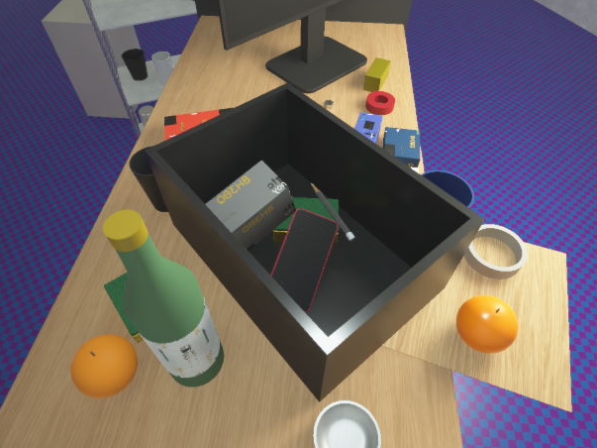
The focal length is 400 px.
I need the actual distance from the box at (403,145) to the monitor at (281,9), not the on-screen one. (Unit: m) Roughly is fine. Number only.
0.38
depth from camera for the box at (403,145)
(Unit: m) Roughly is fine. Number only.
0.79
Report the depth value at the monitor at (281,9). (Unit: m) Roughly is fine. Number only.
0.84
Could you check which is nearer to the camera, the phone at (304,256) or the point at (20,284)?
phone at (304,256)
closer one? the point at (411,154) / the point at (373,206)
point at (373,206)
